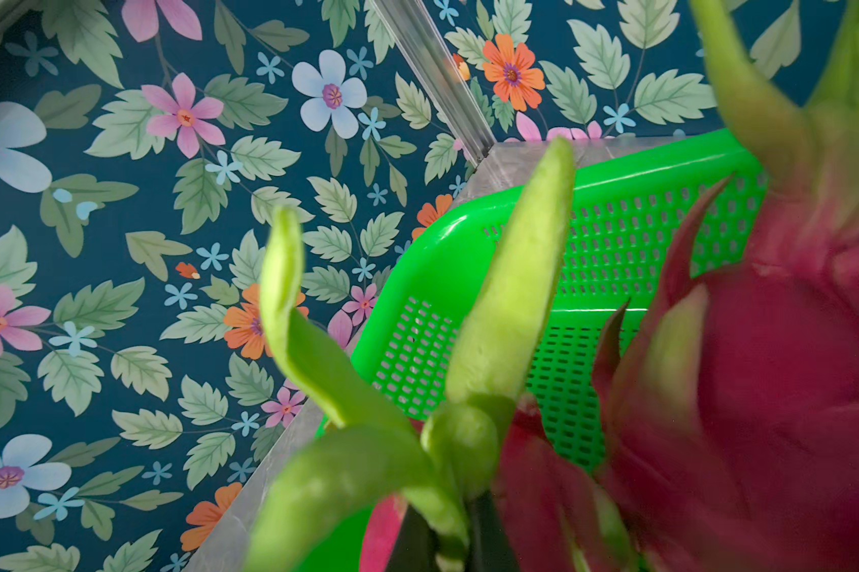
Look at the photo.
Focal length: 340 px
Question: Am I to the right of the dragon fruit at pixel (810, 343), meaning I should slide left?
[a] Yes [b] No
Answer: b

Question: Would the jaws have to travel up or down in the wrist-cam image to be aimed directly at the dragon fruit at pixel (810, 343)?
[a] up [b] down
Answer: a

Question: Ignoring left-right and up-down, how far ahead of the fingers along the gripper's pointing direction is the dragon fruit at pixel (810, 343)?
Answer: 10 millimetres.

